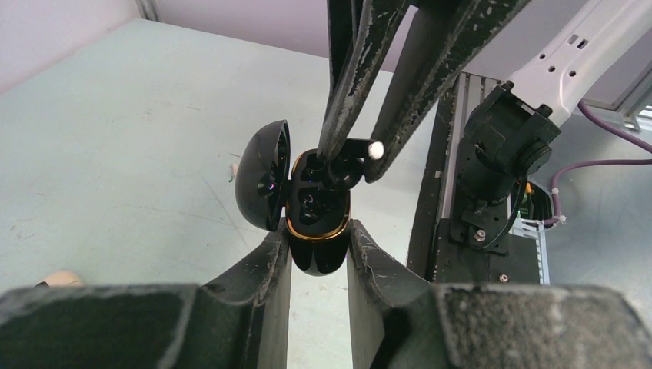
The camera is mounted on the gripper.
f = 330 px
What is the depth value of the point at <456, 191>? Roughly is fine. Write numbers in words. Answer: four hundred forty-six millimetres
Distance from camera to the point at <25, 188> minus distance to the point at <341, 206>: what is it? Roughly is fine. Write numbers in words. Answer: three hundred twelve millimetres
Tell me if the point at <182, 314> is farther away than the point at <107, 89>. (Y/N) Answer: N
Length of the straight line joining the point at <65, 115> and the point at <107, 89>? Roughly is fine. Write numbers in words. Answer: eighty-two millimetres
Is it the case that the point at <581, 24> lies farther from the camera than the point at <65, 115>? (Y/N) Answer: N
